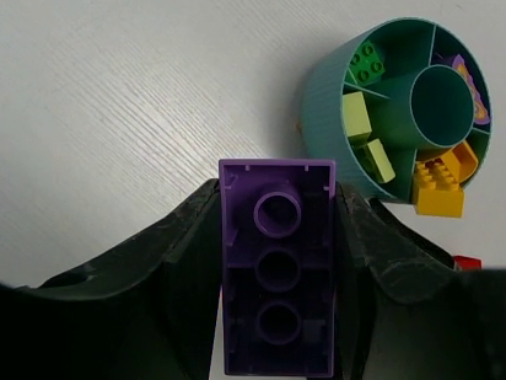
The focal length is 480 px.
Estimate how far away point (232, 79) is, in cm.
41.7
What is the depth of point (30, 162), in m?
0.348
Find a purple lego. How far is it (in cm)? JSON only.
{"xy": [278, 202], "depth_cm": 13.7}
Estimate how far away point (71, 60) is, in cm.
36.5
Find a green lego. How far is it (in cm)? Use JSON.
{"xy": [365, 69], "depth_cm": 40.9}
